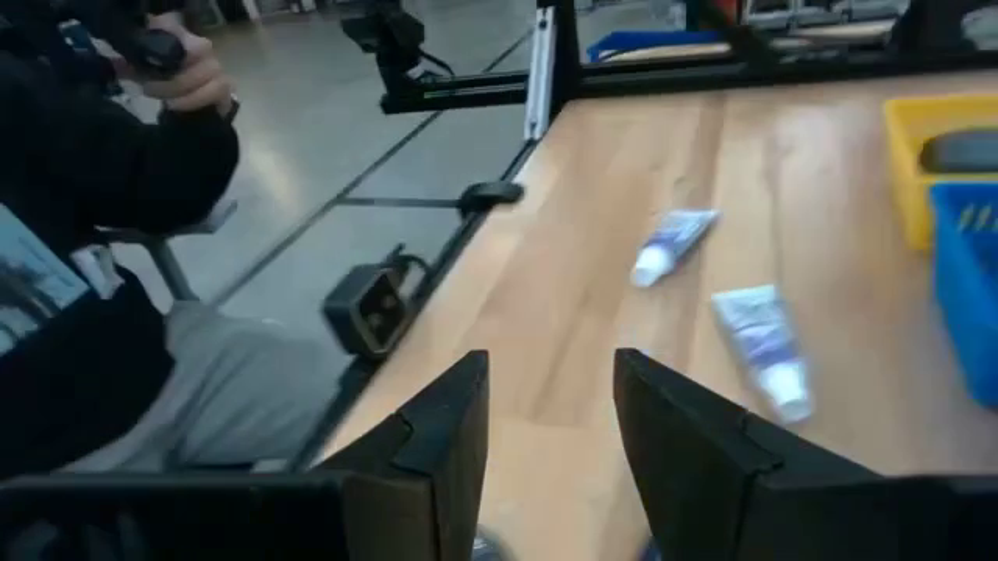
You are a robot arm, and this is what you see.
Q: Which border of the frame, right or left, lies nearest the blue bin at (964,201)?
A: Right.
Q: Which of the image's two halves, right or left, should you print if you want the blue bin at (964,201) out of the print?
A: Left.
